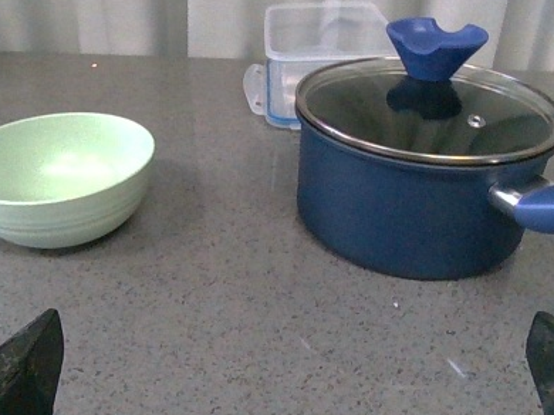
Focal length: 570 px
Q: distance left right from fingers to the green bowl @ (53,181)?
(A) left: 15.3 cm
(B) right: 15.3 cm
A: (A) left: 15.3 cm
Q: What distance is the green bowl from the camera at?
(A) 73.6 cm
(B) 44.3 cm
A: (B) 44.3 cm
